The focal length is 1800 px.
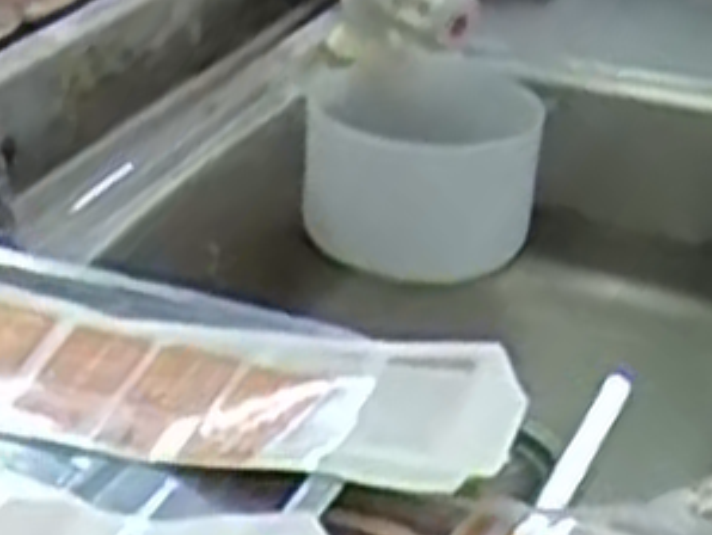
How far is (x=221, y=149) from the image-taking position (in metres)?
0.853

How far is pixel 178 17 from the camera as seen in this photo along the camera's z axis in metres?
0.992

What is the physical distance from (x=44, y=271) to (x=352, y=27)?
0.337 m

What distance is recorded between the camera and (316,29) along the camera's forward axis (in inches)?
39.50

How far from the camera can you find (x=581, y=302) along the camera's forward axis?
3.266 feet

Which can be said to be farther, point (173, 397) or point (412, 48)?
point (412, 48)

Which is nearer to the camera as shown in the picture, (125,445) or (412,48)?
(125,445)

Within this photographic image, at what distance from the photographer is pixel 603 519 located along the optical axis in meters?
0.599

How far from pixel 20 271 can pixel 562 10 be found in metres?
0.564

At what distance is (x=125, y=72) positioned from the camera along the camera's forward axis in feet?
3.113

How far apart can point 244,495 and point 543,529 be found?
9.4 cm

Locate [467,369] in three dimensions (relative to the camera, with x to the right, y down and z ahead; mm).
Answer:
(38, 35, 621)

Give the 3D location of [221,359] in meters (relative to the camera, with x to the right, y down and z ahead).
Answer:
(-0.047, 0.032, 0.632)

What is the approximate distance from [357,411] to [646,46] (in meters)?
0.572

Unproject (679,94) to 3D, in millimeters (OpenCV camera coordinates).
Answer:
(172, -92, 963)

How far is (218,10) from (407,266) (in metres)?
0.214

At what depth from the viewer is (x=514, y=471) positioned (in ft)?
2.722

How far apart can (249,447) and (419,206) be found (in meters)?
0.311

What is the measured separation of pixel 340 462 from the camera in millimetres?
580

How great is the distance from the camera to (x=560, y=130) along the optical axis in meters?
0.993
